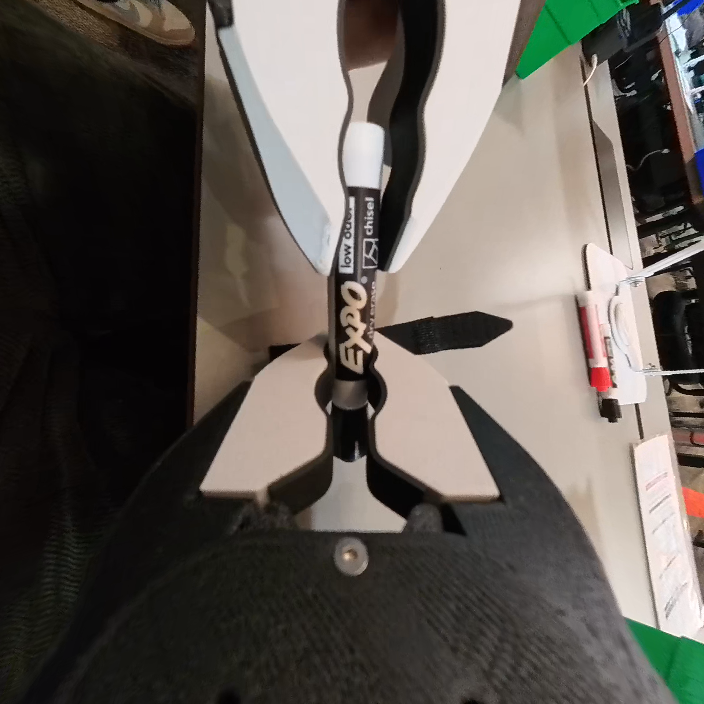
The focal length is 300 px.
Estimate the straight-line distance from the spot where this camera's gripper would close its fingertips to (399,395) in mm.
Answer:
59

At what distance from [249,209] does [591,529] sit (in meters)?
0.431

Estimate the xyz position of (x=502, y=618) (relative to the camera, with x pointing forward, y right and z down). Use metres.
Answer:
(0.044, 0.022, 0.040)

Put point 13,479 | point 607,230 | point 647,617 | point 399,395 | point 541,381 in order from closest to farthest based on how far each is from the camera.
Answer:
point 399,395 → point 13,479 → point 541,381 → point 647,617 → point 607,230

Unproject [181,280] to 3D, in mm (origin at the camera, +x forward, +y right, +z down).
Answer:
(218, -126, -53)

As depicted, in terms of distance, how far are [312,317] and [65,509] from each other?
154 millimetres

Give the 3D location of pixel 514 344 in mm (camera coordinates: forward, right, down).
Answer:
(277, 153, -7)

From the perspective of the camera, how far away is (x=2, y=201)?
0.144m

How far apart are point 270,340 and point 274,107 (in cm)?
10.0

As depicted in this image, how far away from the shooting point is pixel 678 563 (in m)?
0.446

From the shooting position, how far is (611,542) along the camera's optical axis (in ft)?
1.094

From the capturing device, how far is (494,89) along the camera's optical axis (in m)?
0.079

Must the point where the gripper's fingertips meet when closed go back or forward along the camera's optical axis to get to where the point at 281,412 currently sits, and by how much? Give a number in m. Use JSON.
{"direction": "back", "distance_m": 0.061}

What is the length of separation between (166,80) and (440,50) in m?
1.146

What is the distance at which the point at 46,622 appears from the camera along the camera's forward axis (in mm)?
133

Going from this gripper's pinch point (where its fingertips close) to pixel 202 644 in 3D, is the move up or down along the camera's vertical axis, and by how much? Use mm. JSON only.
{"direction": "down", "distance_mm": 47}

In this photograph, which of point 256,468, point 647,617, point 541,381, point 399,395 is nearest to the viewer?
point 256,468

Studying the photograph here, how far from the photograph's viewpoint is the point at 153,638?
0.135 ft

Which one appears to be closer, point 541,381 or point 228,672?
point 228,672

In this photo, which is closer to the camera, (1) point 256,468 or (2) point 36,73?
(1) point 256,468

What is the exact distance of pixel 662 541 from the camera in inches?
16.54

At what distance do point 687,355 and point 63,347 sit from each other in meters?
2.286

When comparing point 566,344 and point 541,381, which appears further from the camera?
point 566,344

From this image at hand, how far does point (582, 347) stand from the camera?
0.362 metres

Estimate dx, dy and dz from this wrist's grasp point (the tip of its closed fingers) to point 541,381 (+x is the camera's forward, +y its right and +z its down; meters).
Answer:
(0.149, 0.189, 0.036)

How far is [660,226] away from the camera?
153.8 centimetres

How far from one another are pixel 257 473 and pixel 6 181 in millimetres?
203
